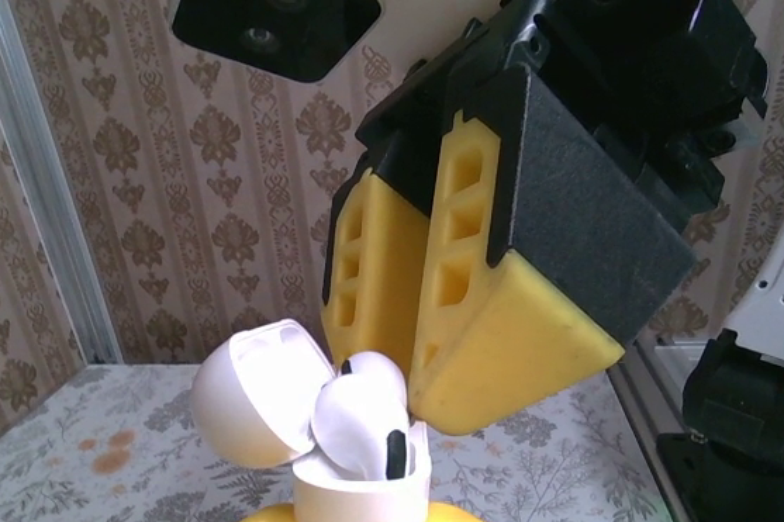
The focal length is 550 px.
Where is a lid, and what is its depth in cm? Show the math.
Pixel: (256, 386)
Edge pixels: (221, 345), (310, 450)
Span in pixels = sqrt((310 - 221)^2 + (450 - 345)^2) = 138 px
Real span: about 2.1 cm
Distance from the camera = focal length * real span / span in pixels = 550 * 2.1 / 138 = 8.4 cm
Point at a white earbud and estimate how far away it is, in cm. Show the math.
Pixel: (361, 422)
Edge pixels: (313, 427), (407, 427)
Span in pixels = 407 - 313 = 94 px
Real span: about 1.4 cm
Distance from the camera = focal length * real span / span in pixels = 550 * 1.4 / 94 = 8.2 cm
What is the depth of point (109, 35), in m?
0.658
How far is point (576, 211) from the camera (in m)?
0.101
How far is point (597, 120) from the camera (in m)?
0.120
